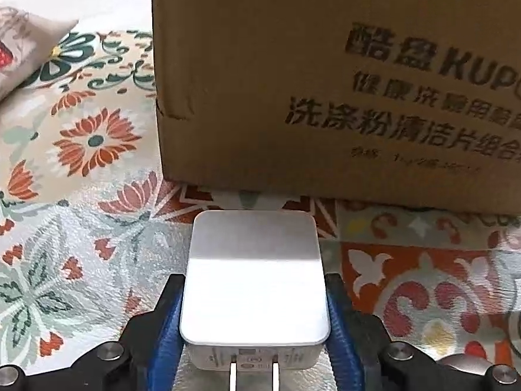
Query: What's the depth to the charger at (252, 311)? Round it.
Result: roughly 10 cm
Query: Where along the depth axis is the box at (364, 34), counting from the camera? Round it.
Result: roughly 11 cm
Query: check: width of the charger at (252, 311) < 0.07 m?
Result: yes
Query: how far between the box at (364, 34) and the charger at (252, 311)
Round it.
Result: roughly 9 cm
